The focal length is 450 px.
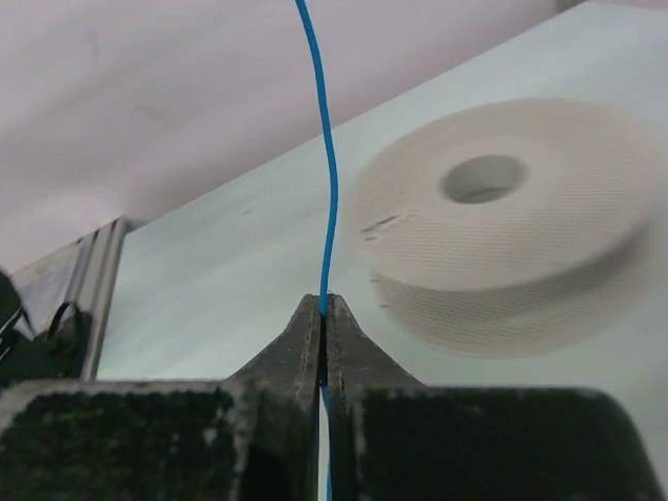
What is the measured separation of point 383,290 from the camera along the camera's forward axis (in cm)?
35.1

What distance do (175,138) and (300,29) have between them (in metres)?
0.223

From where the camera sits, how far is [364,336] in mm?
105

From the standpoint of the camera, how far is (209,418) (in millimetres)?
33

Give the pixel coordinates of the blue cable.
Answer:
(333,188)

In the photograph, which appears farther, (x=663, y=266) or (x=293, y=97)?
(x=293, y=97)

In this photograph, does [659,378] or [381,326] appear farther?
[381,326]

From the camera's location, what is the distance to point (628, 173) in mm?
254

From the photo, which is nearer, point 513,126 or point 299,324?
point 299,324

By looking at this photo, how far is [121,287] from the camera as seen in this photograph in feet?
1.682

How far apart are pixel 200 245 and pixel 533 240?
1.233ft

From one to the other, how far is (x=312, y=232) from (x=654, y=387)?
300 mm

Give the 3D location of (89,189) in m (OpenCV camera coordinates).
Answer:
(-0.348, -0.087, 0.629)

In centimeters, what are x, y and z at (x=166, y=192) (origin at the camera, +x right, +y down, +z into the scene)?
(-24.9, -8.6, 66.0)

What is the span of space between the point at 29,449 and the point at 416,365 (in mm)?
279

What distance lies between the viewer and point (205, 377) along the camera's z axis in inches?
14.04

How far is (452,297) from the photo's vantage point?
0.320 meters

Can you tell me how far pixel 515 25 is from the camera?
0.662 meters
